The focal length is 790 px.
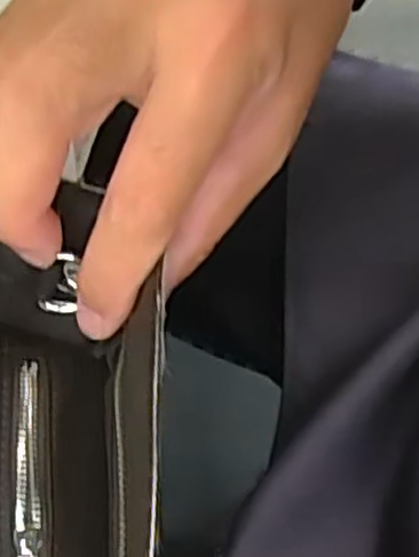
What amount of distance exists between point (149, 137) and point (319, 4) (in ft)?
0.203

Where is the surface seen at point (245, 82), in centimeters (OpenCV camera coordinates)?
(0.8, -4.7, 21.1)

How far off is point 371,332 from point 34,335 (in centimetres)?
24.3

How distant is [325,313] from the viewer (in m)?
0.452

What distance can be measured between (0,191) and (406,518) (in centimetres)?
27.8

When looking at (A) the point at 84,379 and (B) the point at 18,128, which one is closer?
(B) the point at 18,128

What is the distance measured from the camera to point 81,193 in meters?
0.231

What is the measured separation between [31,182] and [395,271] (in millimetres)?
289

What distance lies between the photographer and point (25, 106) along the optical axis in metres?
0.196

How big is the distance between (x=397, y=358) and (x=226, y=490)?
2.098 ft

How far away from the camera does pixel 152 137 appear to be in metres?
0.209

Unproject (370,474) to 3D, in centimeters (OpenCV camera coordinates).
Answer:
(8.0, 9.9, 40.0)

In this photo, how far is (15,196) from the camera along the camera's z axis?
0.205 metres

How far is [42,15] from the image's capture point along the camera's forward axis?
214 millimetres

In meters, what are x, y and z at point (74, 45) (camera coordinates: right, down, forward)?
(-0.033, -0.054, 0.199)

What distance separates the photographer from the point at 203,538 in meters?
1.009

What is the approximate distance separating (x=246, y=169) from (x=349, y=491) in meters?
0.213

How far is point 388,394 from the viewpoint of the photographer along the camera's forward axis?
1.352ft

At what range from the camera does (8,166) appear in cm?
20.1
